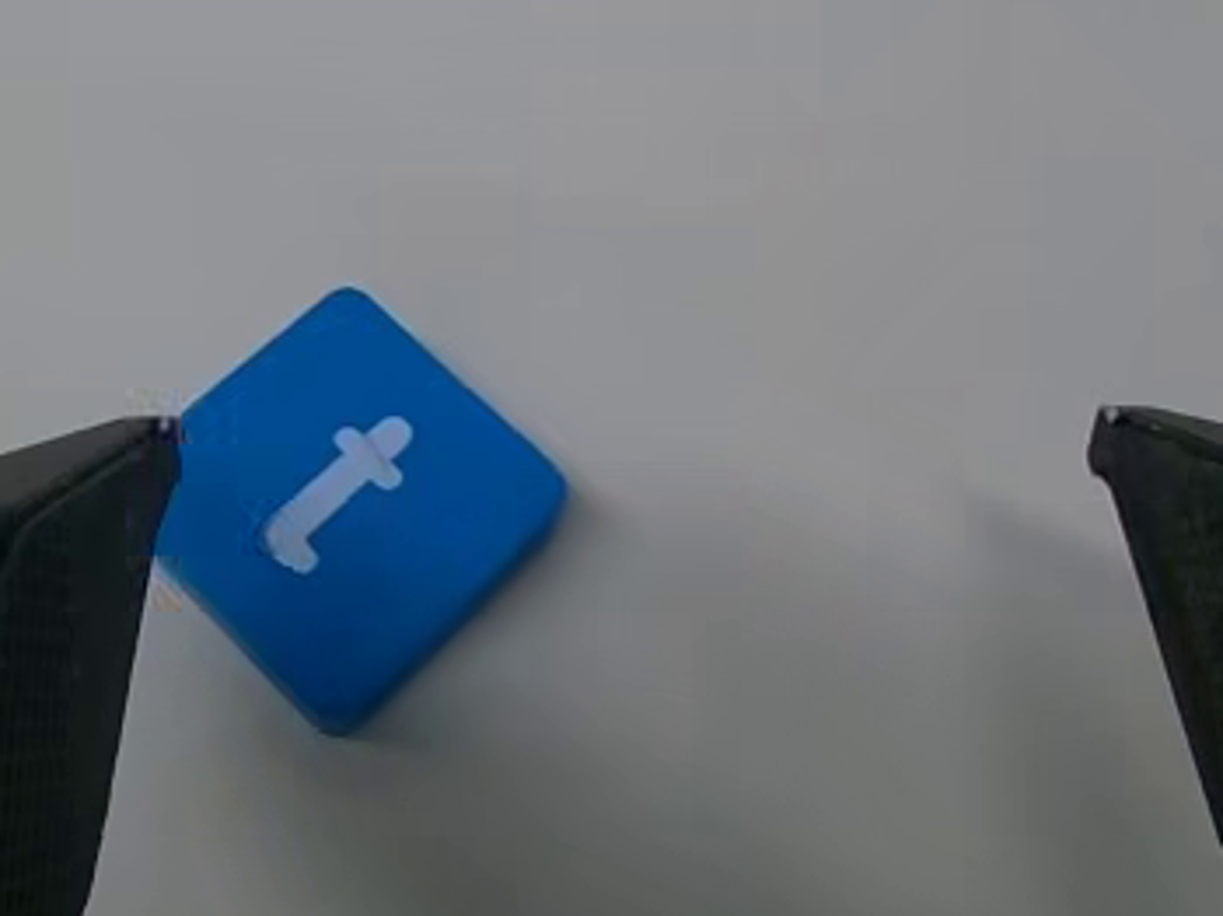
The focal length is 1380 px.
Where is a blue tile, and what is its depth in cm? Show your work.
Location: (358, 498)
Edges: (223, 382), (460, 620)
Apparent size = sqrt((460 - 223)^2 + (620 - 382)^2) = 336 px
Actual size ≈ 3.1 cm
Distance from the camera = focal length * actual size / apparent size = 1380 * 3.1 / 336 = 12.7 cm
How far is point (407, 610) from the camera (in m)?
0.121
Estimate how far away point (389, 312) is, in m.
0.142
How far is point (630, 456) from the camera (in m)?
0.135
